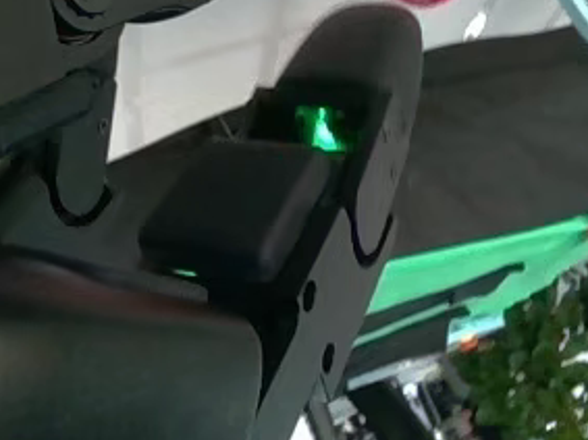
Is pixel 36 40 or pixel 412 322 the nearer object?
pixel 36 40

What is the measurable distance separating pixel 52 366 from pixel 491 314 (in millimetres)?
1569

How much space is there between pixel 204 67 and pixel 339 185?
416 millimetres

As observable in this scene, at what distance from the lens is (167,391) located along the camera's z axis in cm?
7.8

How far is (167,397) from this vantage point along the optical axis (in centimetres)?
7.9

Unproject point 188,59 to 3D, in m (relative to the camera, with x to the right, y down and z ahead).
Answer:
(-0.065, -0.100, 0.499)

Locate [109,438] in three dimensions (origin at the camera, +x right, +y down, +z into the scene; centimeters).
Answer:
(-1.6, 1.9, 7.3)

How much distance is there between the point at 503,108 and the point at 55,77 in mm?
1011

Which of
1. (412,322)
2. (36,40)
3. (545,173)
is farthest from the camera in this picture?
(412,322)

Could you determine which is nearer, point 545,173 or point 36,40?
point 36,40

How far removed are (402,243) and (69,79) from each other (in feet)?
2.898

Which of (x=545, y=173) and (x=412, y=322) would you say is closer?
(x=545, y=173)

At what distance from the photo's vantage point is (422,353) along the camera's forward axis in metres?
1.558

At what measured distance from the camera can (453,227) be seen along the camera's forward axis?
0.995 metres

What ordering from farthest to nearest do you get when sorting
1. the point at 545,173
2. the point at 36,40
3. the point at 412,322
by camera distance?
1. the point at 412,322
2. the point at 545,173
3. the point at 36,40

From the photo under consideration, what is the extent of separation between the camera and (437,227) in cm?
98.7

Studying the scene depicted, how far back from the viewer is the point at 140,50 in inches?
18.46

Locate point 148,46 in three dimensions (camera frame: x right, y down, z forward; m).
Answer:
(-0.084, -0.101, 0.468)

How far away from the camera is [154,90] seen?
0.520 meters

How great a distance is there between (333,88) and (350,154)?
11 millimetres

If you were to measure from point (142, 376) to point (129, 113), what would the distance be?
47.8 centimetres

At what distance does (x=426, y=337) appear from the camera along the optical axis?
4.940 feet

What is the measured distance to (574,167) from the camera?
1.077 metres
